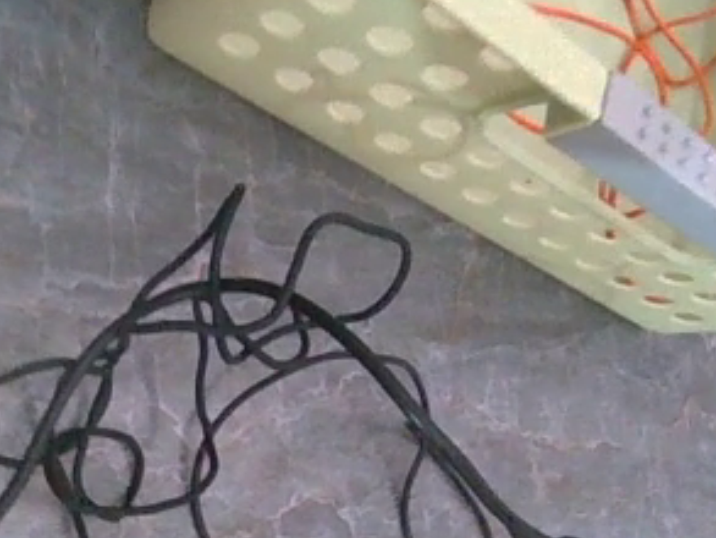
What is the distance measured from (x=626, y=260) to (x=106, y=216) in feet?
0.444

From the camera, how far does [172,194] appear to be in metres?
0.211

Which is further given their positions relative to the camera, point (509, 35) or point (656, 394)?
point (656, 394)

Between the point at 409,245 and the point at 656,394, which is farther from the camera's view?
the point at 656,394

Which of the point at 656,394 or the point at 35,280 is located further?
the point at 656,394

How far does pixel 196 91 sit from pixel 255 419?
0.076 m

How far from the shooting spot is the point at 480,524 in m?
0.259

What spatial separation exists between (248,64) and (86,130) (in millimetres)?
37

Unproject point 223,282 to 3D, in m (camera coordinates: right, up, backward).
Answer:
(-0.031, -0.003, -0.216)

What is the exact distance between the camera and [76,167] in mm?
198

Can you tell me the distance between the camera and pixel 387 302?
0.246 m

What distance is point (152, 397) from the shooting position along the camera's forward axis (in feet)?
0.661

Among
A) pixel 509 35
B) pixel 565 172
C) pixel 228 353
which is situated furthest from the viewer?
pixel 565 172

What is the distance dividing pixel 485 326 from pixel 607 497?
7.0 centimetres

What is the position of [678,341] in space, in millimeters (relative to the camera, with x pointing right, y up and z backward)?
(103, -24, -325)

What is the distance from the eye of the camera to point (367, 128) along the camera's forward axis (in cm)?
22.2

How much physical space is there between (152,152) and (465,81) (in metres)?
0.069

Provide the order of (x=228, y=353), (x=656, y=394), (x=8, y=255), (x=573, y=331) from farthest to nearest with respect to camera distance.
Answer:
(x=656, y=394) → (x=573, y=331) → (x=228, y=353) → (x=8, y=255)

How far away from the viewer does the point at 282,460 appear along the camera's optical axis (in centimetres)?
22.1

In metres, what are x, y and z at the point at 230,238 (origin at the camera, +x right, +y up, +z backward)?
(-0.029, 0.007, -0.220)

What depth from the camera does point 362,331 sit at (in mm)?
243

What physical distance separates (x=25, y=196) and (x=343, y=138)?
76 mm

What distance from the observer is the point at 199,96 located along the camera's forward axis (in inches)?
8.63
